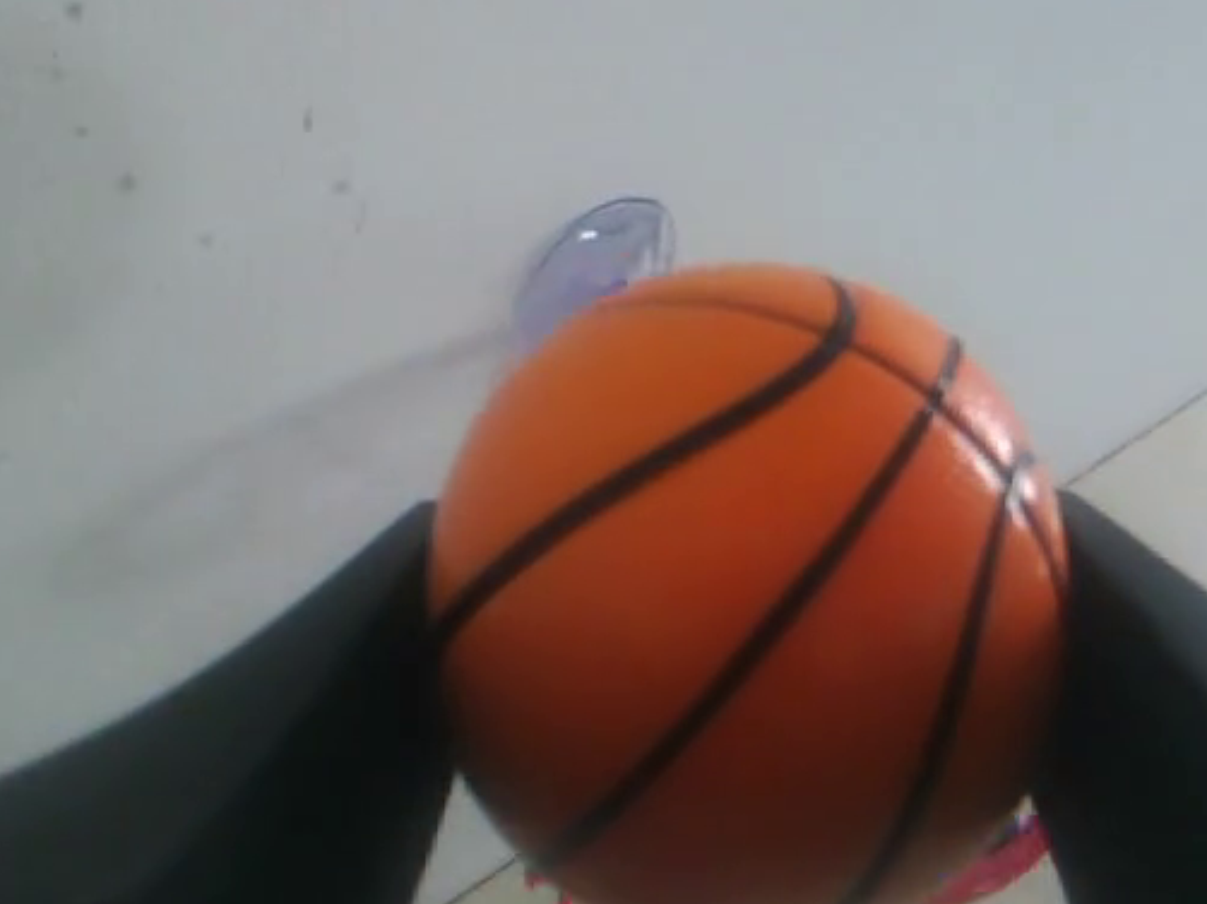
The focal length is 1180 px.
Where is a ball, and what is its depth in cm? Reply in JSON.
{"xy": [748, 554], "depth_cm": 8.7}
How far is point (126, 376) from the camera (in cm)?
16.8
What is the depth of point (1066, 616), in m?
0.100
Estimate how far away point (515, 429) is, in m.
0.098
